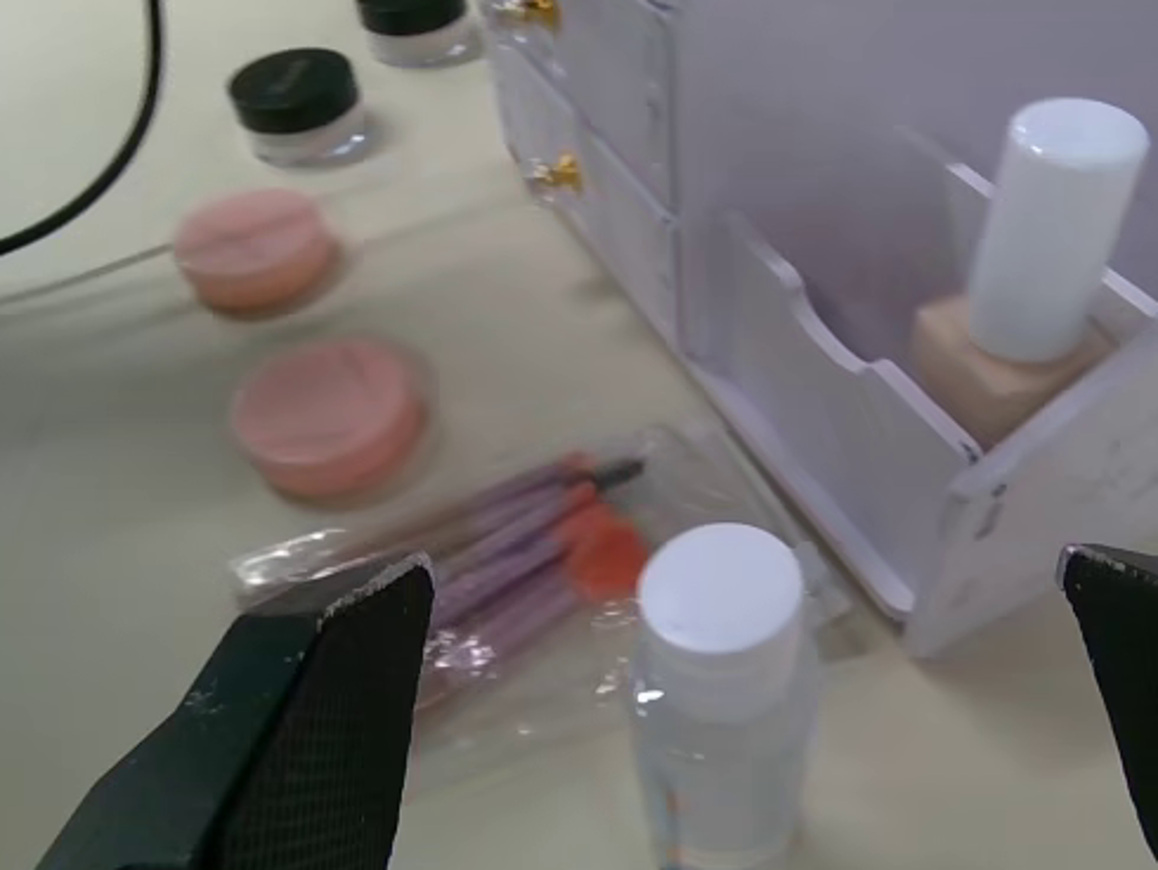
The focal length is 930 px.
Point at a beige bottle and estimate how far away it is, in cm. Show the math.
Location: (1000, 348)
Edge pixels: (966, 429), (1122, 113)
Span in pixels = sqrt((1122 - 966)^2 + (429 - 113)^2) = 352 px
Physical span ≈ 6.5 cm
Distance = focal length * physical span / span in pixels = 930 * 6.5 / 352 = 17.2 cm
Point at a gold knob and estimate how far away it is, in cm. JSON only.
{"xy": [549, 178], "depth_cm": 30.7}
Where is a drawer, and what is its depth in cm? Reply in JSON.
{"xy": [601, 43], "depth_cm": 23.7}
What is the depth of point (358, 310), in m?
0.33
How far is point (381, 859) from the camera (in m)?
0.08
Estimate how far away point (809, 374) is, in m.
0.23
